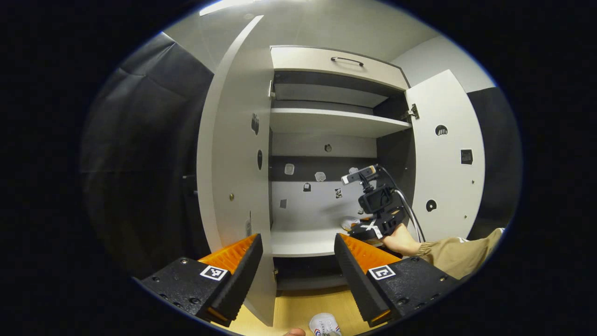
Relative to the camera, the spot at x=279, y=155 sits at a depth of 59.9 cm.
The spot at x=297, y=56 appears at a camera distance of 35.6 cm.
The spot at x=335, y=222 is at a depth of 61.3 cm.
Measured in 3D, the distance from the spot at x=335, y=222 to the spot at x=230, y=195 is 59.3 cm.
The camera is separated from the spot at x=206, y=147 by 9.0 cm.
